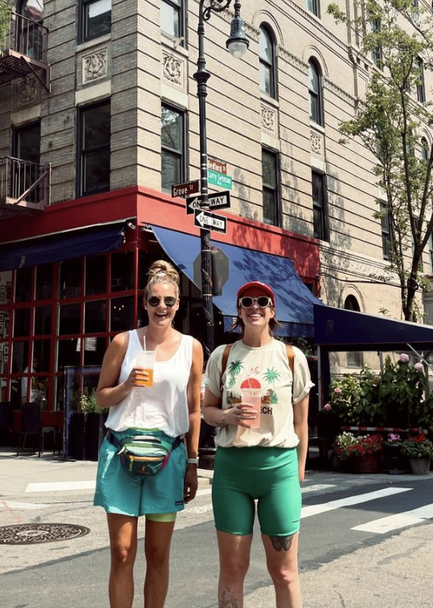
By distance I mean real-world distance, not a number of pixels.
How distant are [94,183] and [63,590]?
11844mm

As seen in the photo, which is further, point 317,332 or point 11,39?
point 11,39

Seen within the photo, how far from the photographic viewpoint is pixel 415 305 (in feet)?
74.4

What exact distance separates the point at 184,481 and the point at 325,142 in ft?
65.6

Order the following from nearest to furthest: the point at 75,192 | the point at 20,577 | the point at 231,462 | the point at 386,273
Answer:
the point at 231,462, the point at 20,577, the point at 75,192, the point at 386,273

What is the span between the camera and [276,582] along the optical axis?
11.5 feet

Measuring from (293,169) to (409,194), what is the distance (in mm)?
3277

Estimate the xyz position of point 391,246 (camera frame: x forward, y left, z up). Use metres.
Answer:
(22.10, -5.31, 1.77)

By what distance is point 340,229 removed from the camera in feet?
74.7

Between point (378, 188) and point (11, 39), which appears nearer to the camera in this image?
point (11, 39)

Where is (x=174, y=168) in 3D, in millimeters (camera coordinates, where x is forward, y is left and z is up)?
(16407, 952, 3092)

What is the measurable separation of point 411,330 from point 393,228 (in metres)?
10.4

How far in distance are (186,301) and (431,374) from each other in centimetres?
1112

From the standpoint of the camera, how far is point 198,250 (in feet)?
51.2

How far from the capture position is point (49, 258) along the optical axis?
15.6m

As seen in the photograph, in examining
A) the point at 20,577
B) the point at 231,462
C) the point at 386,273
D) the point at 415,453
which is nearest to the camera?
the point at 231,462

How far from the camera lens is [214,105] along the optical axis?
17.5 metres

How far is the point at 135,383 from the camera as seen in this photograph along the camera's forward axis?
360 centimetres

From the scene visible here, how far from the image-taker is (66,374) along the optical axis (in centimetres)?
1412

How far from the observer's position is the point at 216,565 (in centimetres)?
604

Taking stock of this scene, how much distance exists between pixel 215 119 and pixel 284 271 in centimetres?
434

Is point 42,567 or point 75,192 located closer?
point 42,567

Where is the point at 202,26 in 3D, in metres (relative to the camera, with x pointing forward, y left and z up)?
(12.90, 0.25, 5.05)
